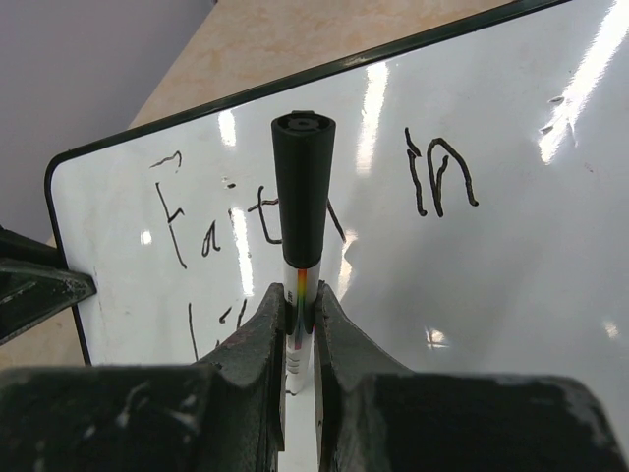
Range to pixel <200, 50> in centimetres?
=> Around 61.0 centimetres
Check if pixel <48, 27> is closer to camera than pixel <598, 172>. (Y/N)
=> N
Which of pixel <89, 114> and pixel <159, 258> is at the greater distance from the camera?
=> Pixel <89, 114>
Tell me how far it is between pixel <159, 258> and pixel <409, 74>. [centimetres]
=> Around 17.1 centimetres
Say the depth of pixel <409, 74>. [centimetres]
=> Around 15.9 centimetres
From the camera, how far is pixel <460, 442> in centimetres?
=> Around 3.0 centimetres
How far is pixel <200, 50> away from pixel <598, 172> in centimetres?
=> Around 61.6 centimetres
